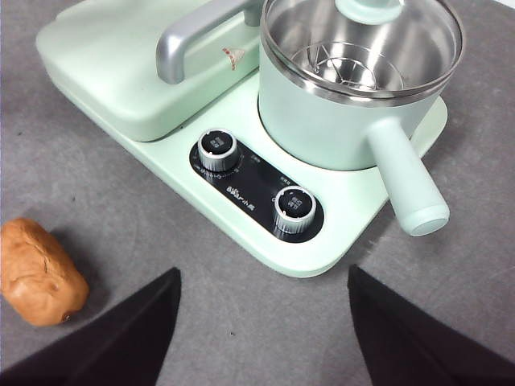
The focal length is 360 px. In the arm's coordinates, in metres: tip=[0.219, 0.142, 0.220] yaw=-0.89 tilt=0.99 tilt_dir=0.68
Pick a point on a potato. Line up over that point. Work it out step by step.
Potato: at (43, 285)
Going straight down, the gripper lands at: (261, 377)
Error right in the picture ≈ -0.164 m
Error up in the picture ≈ 0.053 m
Picture right, in the arm's axes = (cos(yaw), sin(yaw)) = (cos(-0.89), sin(-0.89)) = (0.629, -0.777)
Picture up, in the arm's axes = (-sin(yaw), cos(yaw)) = (0.777, 0.629)
Move = error right * picture right + error up * picture up = -0.164 * (0.629, -0.777) + 0.053 * (0.777, 0.629) = (-0.062, 0.161) m
Goal = tip + move = (0.219, 0.142) + (-0.062, 0.161) = (0.157, 0.303) m
Distance to move = sqrt((-0.062)^2 + 0.161^2) = 0.173 m
Lined up already (within 0.02 m)? 0.173 >= 0.02, so no
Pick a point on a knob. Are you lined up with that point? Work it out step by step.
Knob: at (295, 204)
Going straight down, the gripper lands at: (261, 377)
Error right in the picture ≈ 0.024 m
Error up in the picture ≈ 0.109 m
Picture right, in the arm's axes = (cos(yaw), sin(yaw)) = (cos(-0.89), sin(-0.89)) = (0.629, -0.777)
Picture up, in the arm's axes = (-sin(yaw), cos(yaw)) = (0.777, 0.629)
Move = error right * picture right + error up * picture up = 0.024 * (0.629, -0.777) + 0.109 * (0.777, 0.629) = (0.100, 0.050) m
Goal = tip + move = (0.219, 0.142) + (0.100, 0.050) = (0.319, 0.192) m
Distance to move = sqrt(0.100^2 + 0.050^2) = 0.112 m
Lined up (within 0.02 m)? 0.112 >= 0.02, so no
